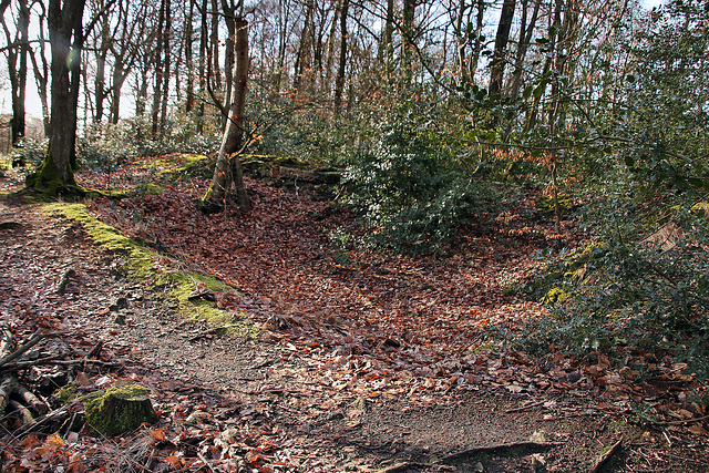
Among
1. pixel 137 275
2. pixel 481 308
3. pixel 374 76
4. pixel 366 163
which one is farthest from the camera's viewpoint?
pixel 374 76

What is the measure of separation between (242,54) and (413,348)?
26.9ft

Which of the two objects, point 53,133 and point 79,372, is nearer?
point 79,372

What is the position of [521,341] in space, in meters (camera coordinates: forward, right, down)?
(4.60, 1.82, 1.15)

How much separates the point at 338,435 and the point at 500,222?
7.75m

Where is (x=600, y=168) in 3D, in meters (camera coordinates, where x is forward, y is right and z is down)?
(7.26, 4.25, -1.16)

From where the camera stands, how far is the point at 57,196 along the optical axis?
8.66 m

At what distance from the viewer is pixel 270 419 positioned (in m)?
3.32

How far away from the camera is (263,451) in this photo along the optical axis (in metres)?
2.85

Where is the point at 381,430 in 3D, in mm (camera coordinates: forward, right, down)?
(3215, 207, 1479)

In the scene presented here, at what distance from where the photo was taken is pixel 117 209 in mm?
8828

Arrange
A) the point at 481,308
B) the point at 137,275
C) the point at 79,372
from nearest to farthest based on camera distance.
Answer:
1. the point at 79,372
2. the point at 137,275
3. the point at 481,308

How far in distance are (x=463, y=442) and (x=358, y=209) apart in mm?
8509

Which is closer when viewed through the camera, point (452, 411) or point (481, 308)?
point (452, 411)

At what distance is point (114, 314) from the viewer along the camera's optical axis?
501 cm

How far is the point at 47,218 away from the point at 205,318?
438 cm

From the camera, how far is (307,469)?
2.73 meters

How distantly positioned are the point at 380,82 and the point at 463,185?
168 inches

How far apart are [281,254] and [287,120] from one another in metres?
6.65

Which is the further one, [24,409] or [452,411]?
[452,411]

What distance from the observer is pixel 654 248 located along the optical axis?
3.96 meters

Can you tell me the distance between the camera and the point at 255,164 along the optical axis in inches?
550

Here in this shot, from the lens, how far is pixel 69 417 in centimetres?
276
